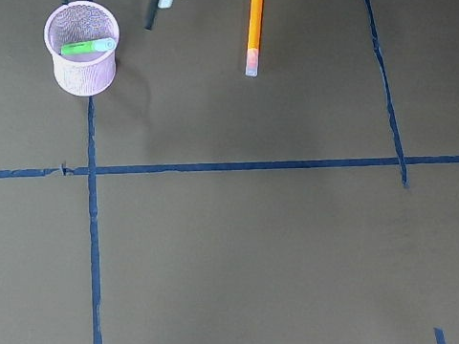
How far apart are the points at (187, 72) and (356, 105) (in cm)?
23.0
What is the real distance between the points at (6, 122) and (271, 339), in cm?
41.6
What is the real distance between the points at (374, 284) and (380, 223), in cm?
7.7
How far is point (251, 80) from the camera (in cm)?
89.5
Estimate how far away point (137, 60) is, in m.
0.895
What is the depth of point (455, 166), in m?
0.855
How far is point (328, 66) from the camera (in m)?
0.914
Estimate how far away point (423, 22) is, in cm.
94.9
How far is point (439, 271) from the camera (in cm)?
80.6
